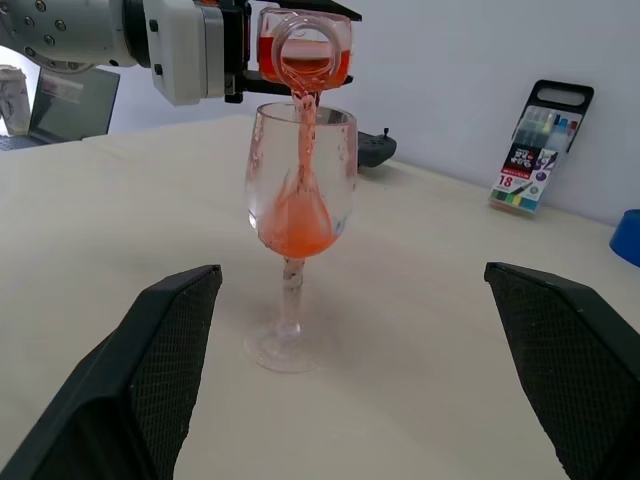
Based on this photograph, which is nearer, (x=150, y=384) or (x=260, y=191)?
(x=150, y=384)

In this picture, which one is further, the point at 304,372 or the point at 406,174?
the point at 406,174

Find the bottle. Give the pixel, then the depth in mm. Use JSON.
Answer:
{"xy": [305, 47], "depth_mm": 225}

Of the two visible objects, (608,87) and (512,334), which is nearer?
(512,334)

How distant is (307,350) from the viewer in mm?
297

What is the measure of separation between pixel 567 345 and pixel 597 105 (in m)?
0.638

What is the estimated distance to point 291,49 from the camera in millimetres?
224

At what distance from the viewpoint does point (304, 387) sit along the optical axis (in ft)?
0.872

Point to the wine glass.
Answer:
(299, 190)

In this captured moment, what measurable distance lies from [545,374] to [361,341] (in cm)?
24.0

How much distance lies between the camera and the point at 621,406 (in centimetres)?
6.0

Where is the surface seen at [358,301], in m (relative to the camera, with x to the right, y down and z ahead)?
(0.037, 0.055, 0.357)

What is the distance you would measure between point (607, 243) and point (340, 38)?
502 millimetres

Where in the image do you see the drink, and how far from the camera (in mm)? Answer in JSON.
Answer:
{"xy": [297, 224], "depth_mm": 248}

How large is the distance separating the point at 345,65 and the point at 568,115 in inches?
18.91

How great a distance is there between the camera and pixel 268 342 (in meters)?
0.300

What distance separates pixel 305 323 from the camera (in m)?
0.323

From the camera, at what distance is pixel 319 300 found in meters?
0.352

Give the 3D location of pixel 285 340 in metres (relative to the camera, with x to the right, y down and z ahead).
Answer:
(-0.024, 0.077, 0.303)

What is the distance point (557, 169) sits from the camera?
60.8cm
